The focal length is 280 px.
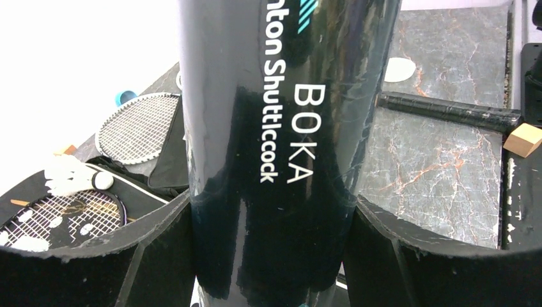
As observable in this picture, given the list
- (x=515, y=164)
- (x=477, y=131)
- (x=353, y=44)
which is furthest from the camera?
(x=477, y=131)

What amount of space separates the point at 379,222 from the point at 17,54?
661 millimetres

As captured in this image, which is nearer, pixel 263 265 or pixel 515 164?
pixel 263 265

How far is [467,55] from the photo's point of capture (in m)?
0.467

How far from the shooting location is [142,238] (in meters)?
0.078

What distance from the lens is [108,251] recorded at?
6.4 cm

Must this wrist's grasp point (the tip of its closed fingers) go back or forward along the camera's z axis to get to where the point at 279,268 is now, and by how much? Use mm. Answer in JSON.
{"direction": "back", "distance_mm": 58}

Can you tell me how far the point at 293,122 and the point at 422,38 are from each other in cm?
58.5

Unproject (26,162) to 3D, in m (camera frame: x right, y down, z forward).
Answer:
(-0.478, 0.015, 0.525)

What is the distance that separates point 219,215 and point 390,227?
0.181 feet

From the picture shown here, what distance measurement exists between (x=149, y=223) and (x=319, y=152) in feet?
0.196

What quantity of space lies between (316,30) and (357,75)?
0.054ft

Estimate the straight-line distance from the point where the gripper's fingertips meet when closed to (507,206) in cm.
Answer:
28.2

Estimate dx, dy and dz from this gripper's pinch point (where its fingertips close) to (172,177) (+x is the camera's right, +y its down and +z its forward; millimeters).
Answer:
(-147, 15, 249)

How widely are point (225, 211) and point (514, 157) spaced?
14.89 inches

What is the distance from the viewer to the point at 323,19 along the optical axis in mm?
63

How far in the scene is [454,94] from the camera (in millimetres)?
412

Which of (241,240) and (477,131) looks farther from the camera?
(477,131)

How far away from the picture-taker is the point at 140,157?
481 mm

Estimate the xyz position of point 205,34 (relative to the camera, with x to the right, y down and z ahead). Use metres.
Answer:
(-0.018, -0.031, 0.071)

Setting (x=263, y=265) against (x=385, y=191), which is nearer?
(x=263, y=265)

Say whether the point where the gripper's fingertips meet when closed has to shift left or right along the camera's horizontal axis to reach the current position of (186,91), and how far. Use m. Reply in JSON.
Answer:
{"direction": "left", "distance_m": 0.025}

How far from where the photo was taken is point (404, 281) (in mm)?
74

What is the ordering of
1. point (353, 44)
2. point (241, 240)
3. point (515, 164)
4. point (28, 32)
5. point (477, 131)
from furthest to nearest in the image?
point (28, 32)
point (477, 131)
point (515, 164)
point (241, 240)
point (353, 44)

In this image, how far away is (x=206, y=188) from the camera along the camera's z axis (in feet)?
0.295

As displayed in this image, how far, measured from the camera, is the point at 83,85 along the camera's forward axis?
582 millimetres

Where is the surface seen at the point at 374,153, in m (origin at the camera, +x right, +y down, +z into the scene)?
(0.135, -0.001, 0.374)
